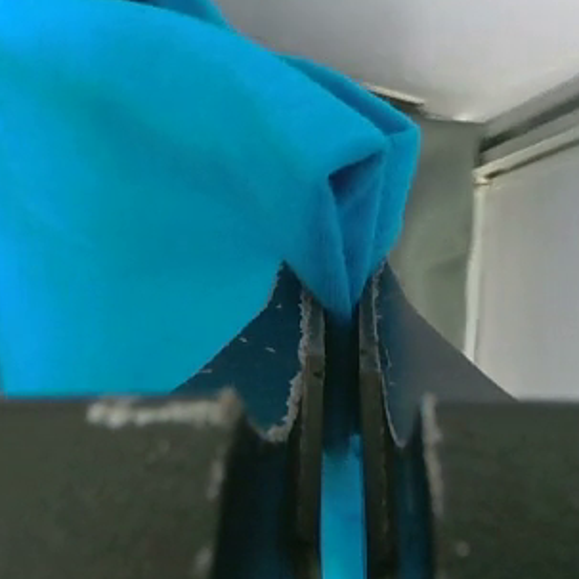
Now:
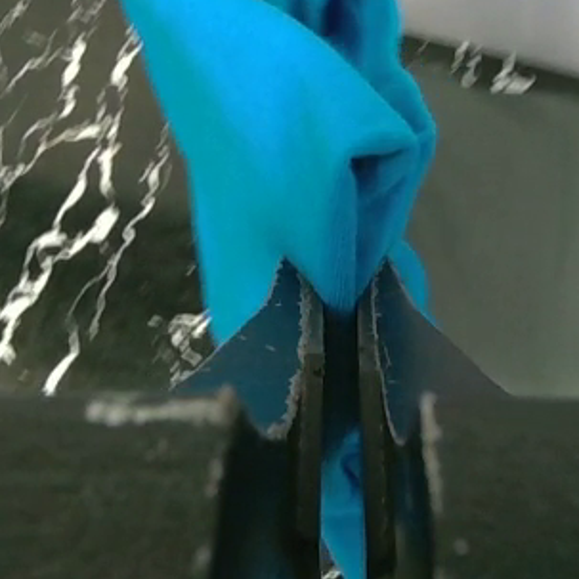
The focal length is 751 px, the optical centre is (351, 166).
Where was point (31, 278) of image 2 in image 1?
out of view
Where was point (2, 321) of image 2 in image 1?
out of view
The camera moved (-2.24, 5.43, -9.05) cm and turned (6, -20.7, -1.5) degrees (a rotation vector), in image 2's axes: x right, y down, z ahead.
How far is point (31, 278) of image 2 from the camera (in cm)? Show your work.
Same point in image 1: out of view, so can't triangulate
Estimated depth ≈ 46.4 cm
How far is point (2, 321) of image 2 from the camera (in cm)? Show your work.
Same point in image 1: out of view, so can't triangulate
Estimated depth ≈ 45.5 cm
